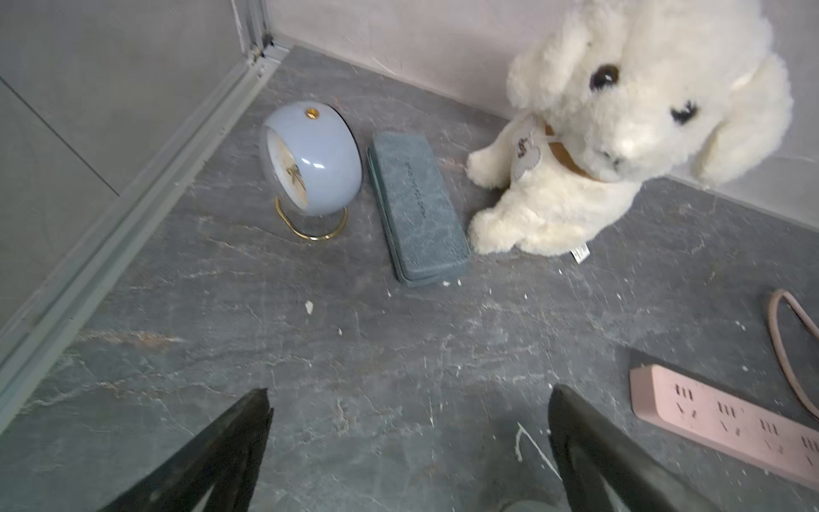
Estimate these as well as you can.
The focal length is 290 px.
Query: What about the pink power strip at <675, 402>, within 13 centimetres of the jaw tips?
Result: no
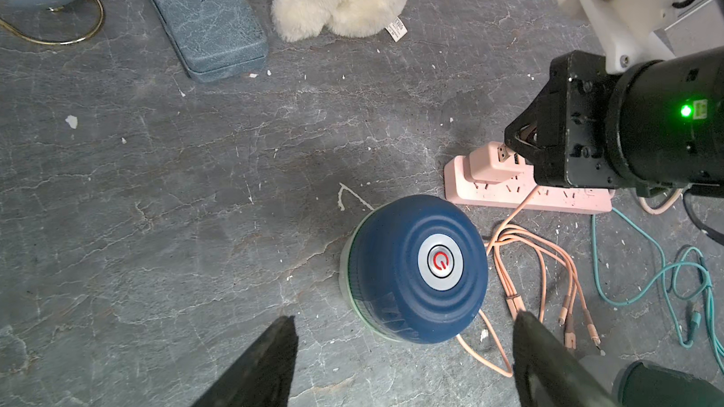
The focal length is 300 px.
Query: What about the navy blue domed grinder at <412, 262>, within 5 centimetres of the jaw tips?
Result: no
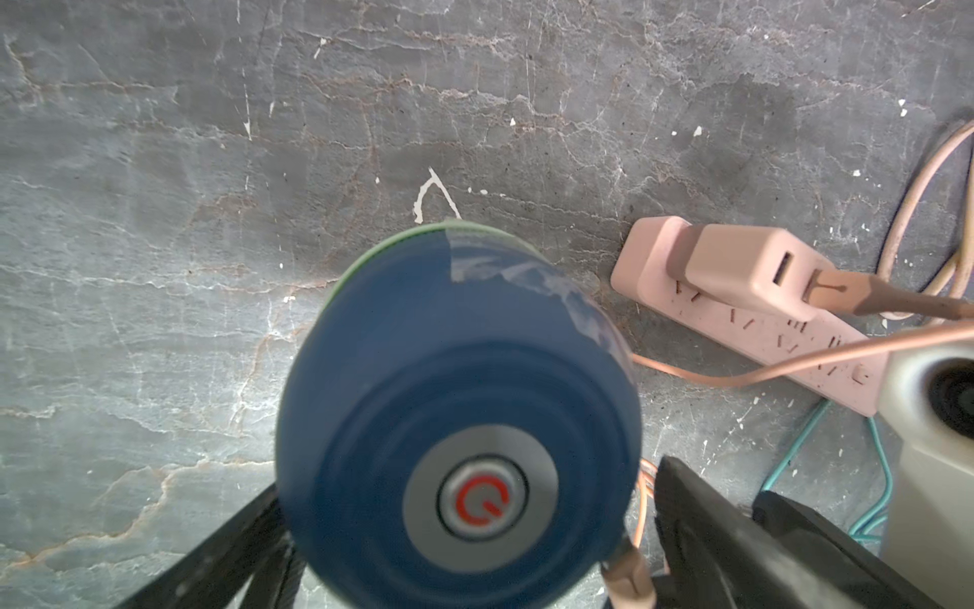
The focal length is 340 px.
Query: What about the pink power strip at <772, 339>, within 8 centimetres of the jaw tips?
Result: no
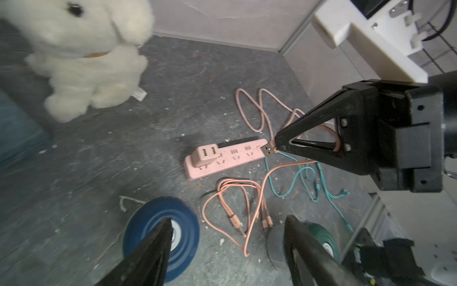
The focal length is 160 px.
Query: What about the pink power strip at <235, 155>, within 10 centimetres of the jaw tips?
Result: no
